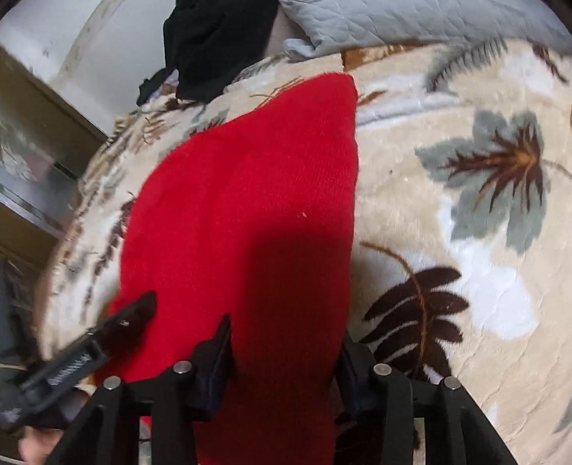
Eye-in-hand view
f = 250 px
What's the depth of the spot at x=202, y=129 in this frame, in m? Round it. About 0.35 meters.
What's the depth of the spot at x=275, y=372 in this frame, in m? Round it. About 0.08 meters.
What's the depth of the spot at x=347, y=61 in this frame, in m? Round it. About 0.27 meters.
What's the depth of the red garment seen at x=255, y=196 in this frame, in m? Round it. About 0.14 meters.
What's the depth of the spot at x=437, y=364 in this frame, in m? Round it. About 0.10 meters.
What's the depth of the spot at x=244, y=306 in this frame, in m? Round it. About 0.10 meters.
